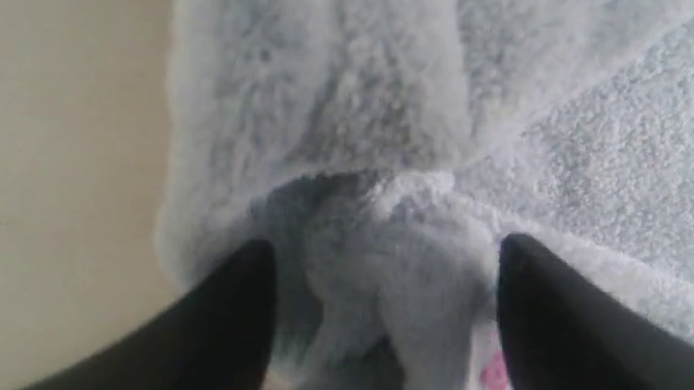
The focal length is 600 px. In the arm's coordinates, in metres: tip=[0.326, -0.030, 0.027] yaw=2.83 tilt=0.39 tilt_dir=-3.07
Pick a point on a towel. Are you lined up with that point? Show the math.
Towel: pixel (476, 40)
Going straight down, the gripper lands at: (374, 281)
Offset right in the image ≈ 0.032 m
Offset up in the image ≈ 0.050 m
Image right, in the arm's axes = (cos(yaw), sin(yaw)) = (cos(2.83), sin(2.83)) = (-0.952, 0.307)
Image up, in the arm's axes = (-sin(yaw), cos(yaw)) = (-0.307, -0.952)
Move = offset right · image right + offset up · image up = 0.032 · (-0.952, 0.307) + 0.050 · (-0.307, -0.952) = (-0.046, -0.038) m
New position = tip + move = (0.326, -0.030) + (-0.046, -0.038) = (0.280, -0.068) m
Length of the move = √((-0.046)² + (-0.038)²) = 0.060 m
Lined up (within 0.02 m)? 0.060 ≥ 0.02, so no
